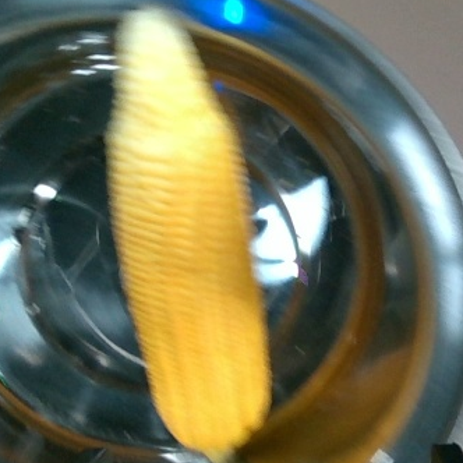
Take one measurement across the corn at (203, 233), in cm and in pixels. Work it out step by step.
Physical size ≈ 6.1 cm
Endpoints: (116, 245), (253, 227)
Size in the image = √((253 − 116)² + (245 − 227)²) = 138 px
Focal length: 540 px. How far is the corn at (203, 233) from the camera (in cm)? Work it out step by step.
Depth = focal length × physical size ÷ size in the image = 540 × 6.1 ÷ 138 = 23.9 cm
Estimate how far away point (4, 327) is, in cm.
29.4
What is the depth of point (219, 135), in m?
0.226
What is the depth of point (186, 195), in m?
0.226
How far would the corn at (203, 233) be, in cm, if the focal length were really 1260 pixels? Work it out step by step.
Depth = focal length × physical size ÷ size in the image = 1260 × 6.1 ÷ 138 = 55.7 cm
